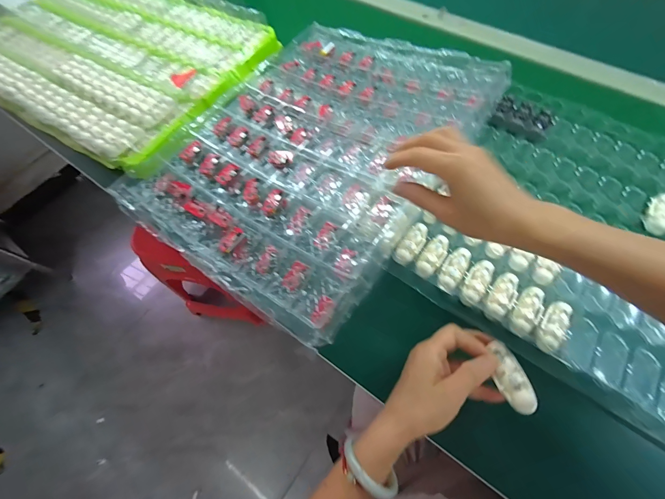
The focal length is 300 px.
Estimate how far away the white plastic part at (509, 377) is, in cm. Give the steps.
Edges: (489, 342), (532, 414)
Physical span ~ 7.5 cm
Apparent span = sqrt((532 - 489)**2 + (414 - 342)**2) = 84 px
Distance = focal length * physical span / apparent span = 300 * 7.5 / 84 = 26.8 cm
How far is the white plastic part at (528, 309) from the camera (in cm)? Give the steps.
Edges: (540, 288), (515, 334)
Physical span ~ 6.1 cm
Apparent span = sqrt((540 - 515)**2 + (334 - 288)**2) = 52 px
Distance = focal length * physical span / apparent span = 300 * 6.1 / 52 = 35.2 cm
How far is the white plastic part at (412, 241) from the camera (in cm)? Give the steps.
Edges: (426, 225), (397, 262)
Physical span ~ 6.1 cm
Apparent span = sqrt((426 - 397)**2 + (262 - 225)**2) = 47 px
Distance = focal length * physical span / apparent span = 300 * 6.1 / 47 = 38.9 cm
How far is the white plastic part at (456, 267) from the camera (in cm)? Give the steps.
Edges: (466, 248), (442, 290)
Physical span ~ 6.1 cm
Apparent span = sqrt((466 - 442)**2 + (290 - 248)**2) = 48 px
Distance = focal length * physical span / apparent span = 300 * 6.1 / 48 = 38.1 cm
